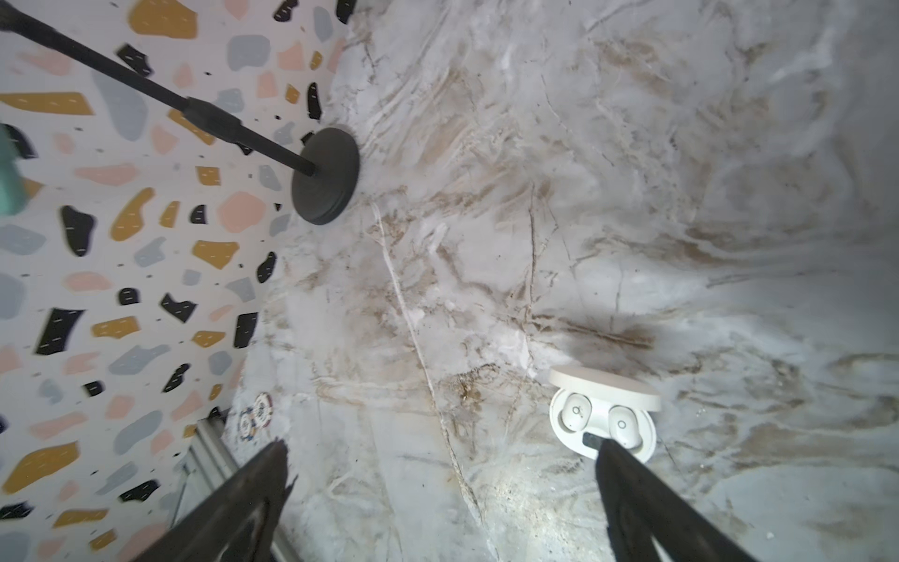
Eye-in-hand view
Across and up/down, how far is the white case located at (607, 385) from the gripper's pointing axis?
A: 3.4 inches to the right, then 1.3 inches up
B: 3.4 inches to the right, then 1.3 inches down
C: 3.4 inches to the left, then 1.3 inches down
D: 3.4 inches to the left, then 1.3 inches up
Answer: B: 3.4 inches to the right, then 1.3 inches down
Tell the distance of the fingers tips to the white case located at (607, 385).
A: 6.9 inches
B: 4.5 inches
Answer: B: 4.5 inches
